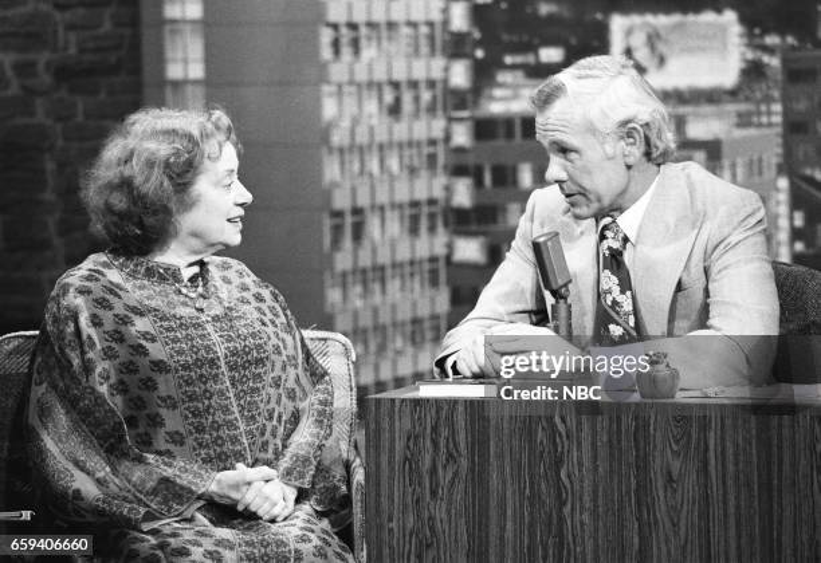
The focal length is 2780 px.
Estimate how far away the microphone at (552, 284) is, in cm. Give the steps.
Opposite edges: (544, 233), (570, 341)
Actual size across the view ≈ 21.4 cm
Apparent size = √((570 - 544)² + (341 - 233)²) = 111 px
Depth = focal length · actual size / apparent size = 2780 · 21.4 / 111 = 536.0 cm
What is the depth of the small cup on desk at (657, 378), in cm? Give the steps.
Opposite edges: (657, 351), (657, 399)
Actual size across the view ≈ 8.6 cm
Apparent size = 399 - 351 = 48 px
Depth = focal length · actual size / apparent size = 2780 · 8.6 / 48 = 498.1 cm
